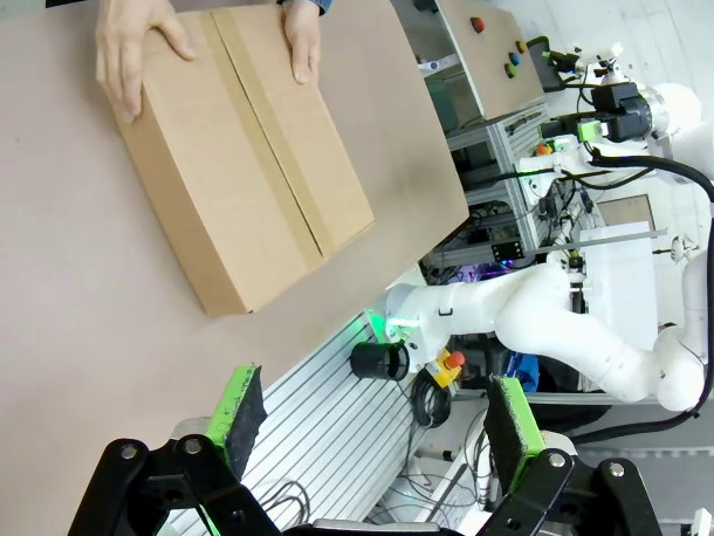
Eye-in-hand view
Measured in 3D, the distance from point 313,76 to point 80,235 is 0.364 meters.
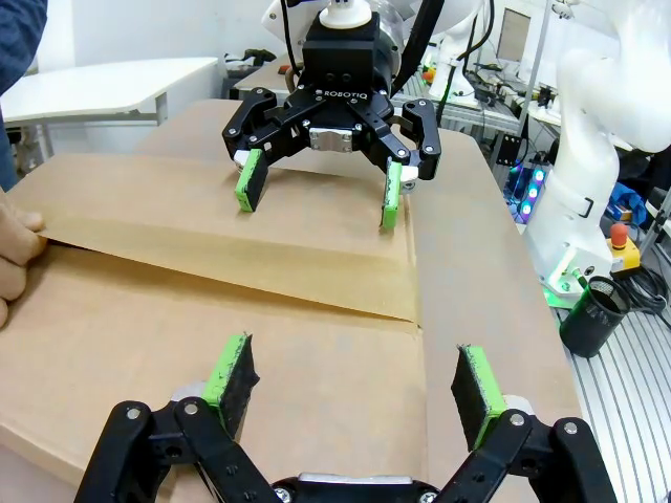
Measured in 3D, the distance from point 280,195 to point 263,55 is 2.903 meters.
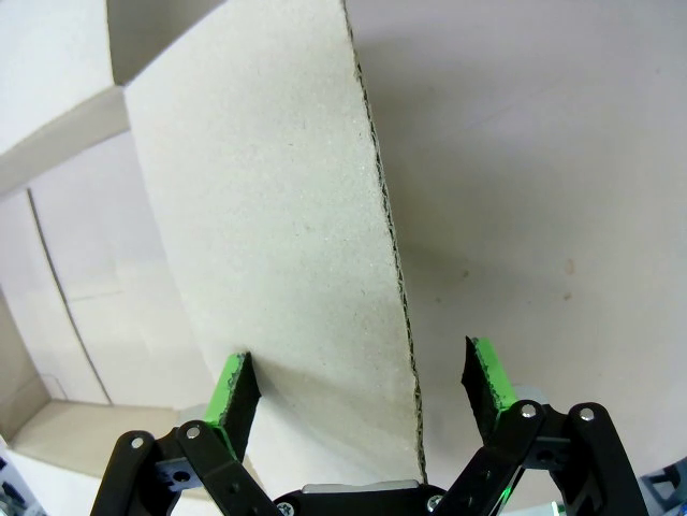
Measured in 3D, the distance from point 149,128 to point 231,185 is 0.044 meters.
